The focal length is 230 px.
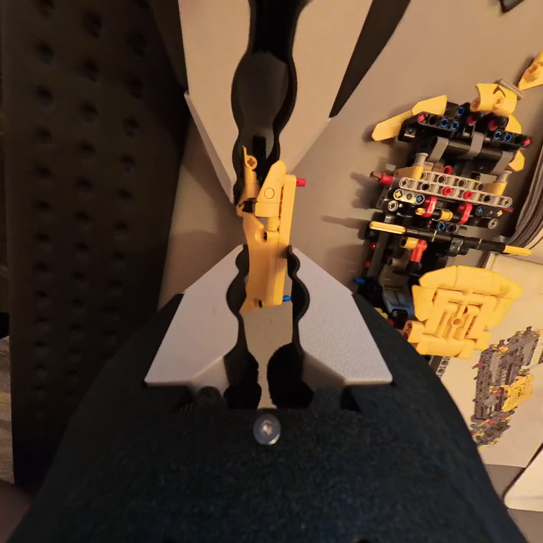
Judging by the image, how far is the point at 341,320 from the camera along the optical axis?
0.081 meters

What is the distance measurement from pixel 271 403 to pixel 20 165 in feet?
0.896

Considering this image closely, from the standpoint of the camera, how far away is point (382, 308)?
0.185m

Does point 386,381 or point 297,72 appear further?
point 297,72

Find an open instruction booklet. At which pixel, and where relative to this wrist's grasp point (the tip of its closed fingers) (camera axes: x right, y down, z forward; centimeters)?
[499, 382], offset (25.1, 13.6, 9.7)

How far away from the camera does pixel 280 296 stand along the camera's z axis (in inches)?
5.99

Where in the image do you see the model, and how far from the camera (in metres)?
(440, 205), 0.174 metres

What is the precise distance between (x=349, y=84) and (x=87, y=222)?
0.570 feet

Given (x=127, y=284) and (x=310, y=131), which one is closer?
(x=310, y=131)

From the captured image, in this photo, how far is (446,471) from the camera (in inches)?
1.82

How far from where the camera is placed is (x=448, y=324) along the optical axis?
0.147 metres

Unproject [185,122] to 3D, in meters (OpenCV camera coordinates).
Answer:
(-0.058, -0.100, 0.153)

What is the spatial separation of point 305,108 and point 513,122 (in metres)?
0.165

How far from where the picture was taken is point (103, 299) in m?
0.171

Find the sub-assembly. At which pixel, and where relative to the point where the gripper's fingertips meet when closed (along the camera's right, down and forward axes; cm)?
(264, 264), offset (-0.4, 1.1, -0.8)

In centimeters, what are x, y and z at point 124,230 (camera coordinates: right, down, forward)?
(-10.1, -2.9, 15.7)

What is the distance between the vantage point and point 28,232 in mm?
152

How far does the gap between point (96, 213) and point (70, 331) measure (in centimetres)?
9.6

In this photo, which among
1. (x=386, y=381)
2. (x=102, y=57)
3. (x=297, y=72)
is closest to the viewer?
(x=386, y=381)

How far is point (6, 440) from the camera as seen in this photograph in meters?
1.122
